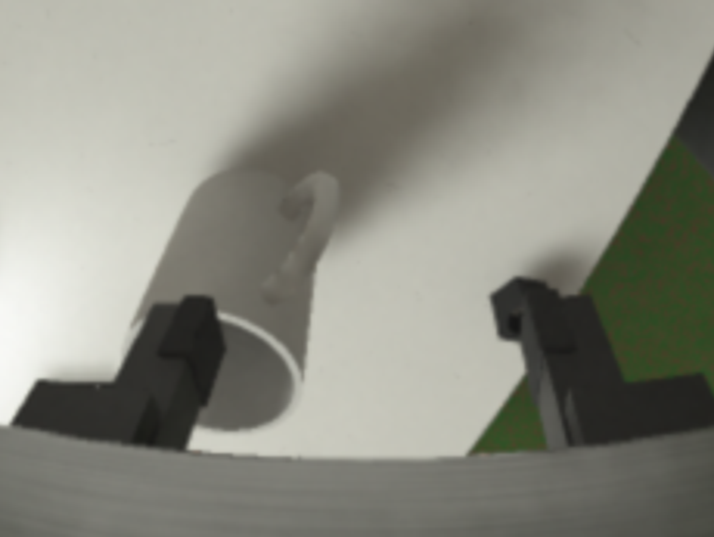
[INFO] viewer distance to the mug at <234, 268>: 23.5 centimetres
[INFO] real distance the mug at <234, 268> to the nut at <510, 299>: 15.3 centimetres
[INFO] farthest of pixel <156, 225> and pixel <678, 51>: Pixel <156, 225>
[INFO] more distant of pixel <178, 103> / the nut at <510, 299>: The nut at <510, 299>
